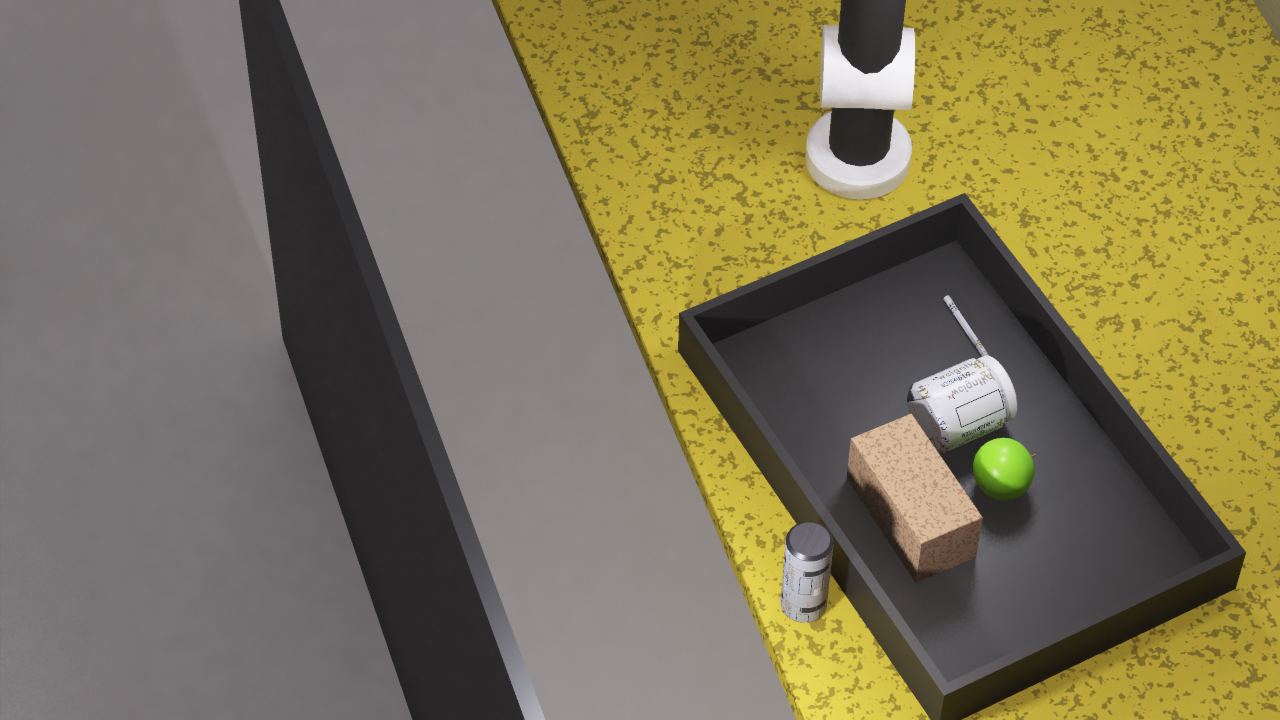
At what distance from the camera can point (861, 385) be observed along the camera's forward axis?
12.510 feet

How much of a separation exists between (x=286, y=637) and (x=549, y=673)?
0.369 m

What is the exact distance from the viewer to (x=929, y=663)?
3.493m

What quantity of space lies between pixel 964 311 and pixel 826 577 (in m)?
0.486

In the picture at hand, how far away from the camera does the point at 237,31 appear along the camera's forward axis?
509.1cm

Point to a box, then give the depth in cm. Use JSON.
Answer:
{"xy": [914, 498], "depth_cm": 361.4}

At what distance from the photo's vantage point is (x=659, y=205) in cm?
398.4

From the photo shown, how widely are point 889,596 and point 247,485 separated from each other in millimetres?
1257

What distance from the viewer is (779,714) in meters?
4.335

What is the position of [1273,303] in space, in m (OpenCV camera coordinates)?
(0.776, -0.069, 3.899)

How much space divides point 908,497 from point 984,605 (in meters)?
0.152

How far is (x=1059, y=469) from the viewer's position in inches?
147.30

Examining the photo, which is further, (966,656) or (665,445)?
(665,445)

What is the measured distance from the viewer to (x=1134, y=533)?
368.8 cm

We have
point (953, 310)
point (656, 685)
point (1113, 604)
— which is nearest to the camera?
point (1113, 604)

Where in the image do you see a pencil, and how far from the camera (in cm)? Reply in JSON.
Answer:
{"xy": [965, 326], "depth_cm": 385.9}

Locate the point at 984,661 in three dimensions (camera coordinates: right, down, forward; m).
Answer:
(0.388, 0.339, 3.580)

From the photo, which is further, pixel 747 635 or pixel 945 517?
pixel 747 635

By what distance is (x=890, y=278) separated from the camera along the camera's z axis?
3913mm
